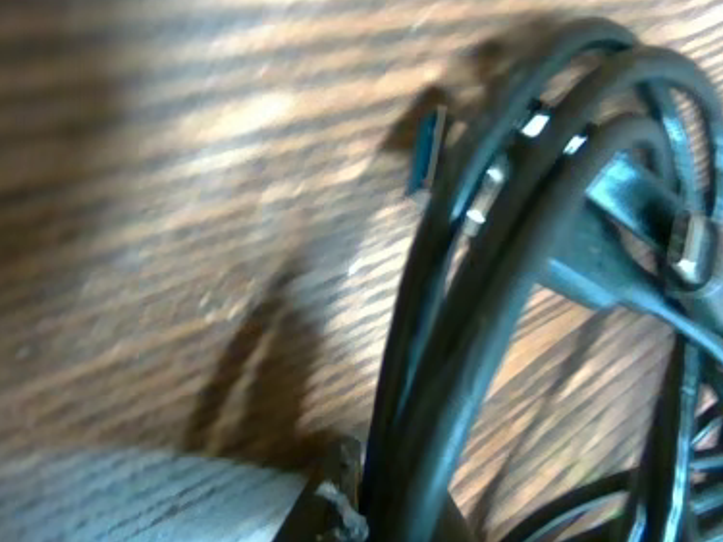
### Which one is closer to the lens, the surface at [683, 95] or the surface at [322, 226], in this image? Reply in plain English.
The surface at [322, 226], it seems.

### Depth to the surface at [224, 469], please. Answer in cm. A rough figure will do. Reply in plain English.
Looks like 9cm.

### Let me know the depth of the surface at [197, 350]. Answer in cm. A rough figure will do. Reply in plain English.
The camera is 8cm from the surface at [197, 350].

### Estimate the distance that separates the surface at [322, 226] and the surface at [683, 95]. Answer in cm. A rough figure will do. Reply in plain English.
The distance is about 8cm.

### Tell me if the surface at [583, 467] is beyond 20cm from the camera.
No.

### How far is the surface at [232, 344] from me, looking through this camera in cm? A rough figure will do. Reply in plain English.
Maybe 8cm.

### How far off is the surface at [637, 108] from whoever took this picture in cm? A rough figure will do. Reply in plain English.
About 10cm from the camera.

